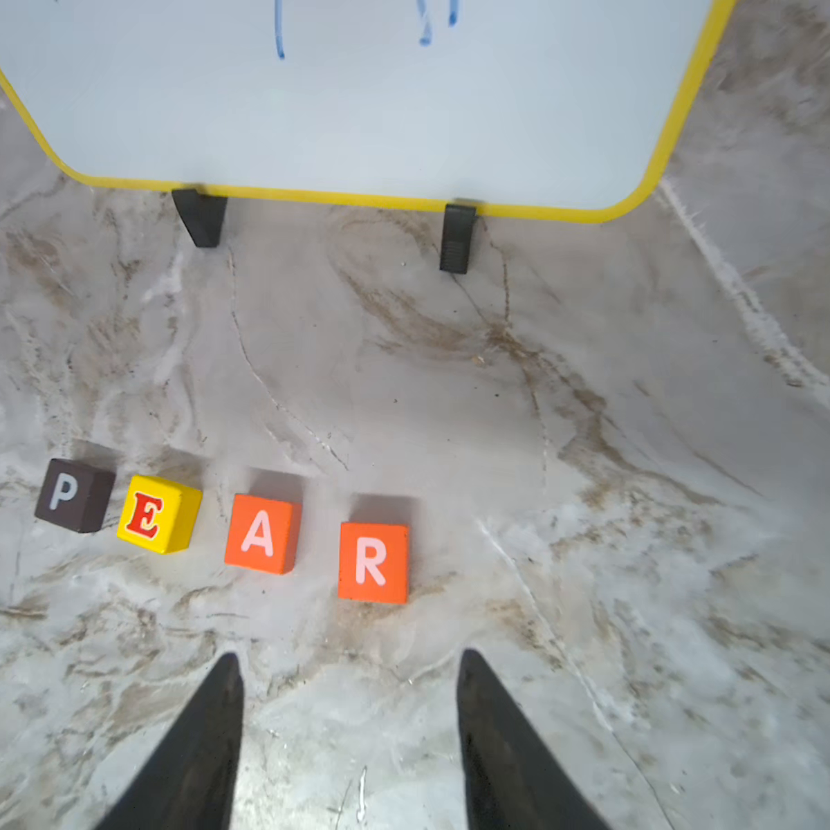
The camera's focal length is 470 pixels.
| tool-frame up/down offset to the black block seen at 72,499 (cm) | 5.4 down |
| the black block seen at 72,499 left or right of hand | left |
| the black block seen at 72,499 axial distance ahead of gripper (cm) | 12.8 |
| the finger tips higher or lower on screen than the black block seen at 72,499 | lower |
